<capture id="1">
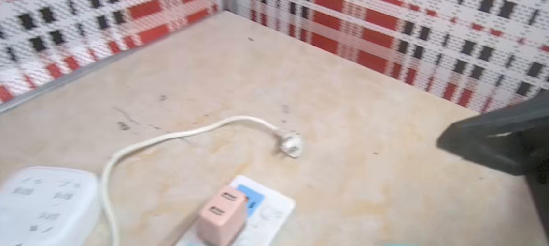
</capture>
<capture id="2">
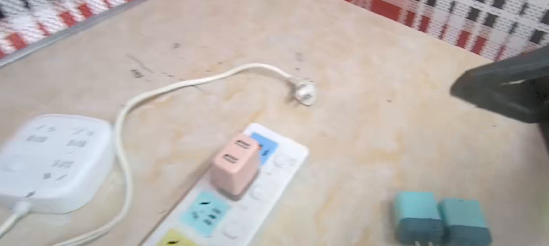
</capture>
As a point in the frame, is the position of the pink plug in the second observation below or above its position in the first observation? above
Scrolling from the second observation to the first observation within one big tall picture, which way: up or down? up
